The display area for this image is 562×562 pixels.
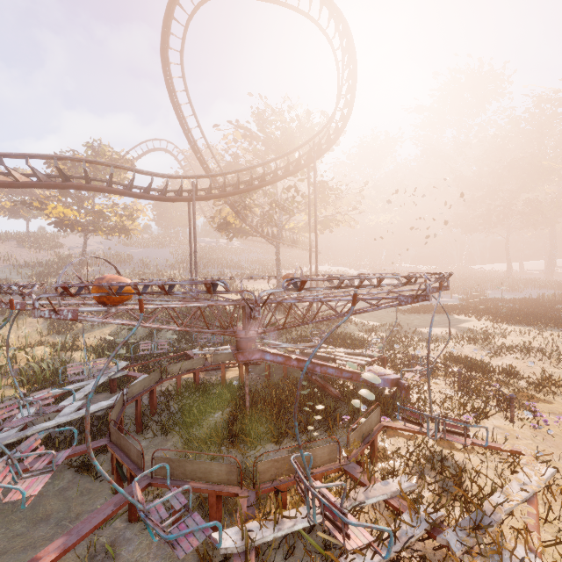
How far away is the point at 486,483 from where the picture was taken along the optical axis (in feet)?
17.6

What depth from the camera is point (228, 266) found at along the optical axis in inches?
1939

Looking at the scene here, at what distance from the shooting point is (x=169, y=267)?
145 ft

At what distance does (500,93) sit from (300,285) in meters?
75.1

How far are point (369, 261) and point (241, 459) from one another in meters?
59.2

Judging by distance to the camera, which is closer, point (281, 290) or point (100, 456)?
point (281, 290)

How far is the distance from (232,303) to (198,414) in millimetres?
3544

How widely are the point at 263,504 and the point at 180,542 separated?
9.10 ft

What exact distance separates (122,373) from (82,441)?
2358 mm

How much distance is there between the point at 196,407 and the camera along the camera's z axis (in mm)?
9062

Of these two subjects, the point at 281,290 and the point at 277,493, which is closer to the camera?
the point at 281,290

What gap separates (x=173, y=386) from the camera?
399 inches

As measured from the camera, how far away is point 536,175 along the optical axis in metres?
45.2

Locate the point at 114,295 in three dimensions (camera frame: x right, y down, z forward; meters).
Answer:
(-1.83, 0.16, 3.09)

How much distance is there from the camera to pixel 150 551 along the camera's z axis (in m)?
4.57

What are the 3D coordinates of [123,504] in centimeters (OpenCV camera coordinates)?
(-240, 340, 428)

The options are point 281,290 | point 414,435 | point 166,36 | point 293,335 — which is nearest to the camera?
point 281,290

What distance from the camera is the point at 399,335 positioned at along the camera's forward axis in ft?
51.9

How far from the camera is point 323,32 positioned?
19.0 meters

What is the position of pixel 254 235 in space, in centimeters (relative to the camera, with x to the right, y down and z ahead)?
(-300, -506, 3145)

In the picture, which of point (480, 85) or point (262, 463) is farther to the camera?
point (480, 85)

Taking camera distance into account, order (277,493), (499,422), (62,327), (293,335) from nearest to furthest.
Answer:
(277,493), (499,422), (293,335), (62,327)

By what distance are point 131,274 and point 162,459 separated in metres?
39.0
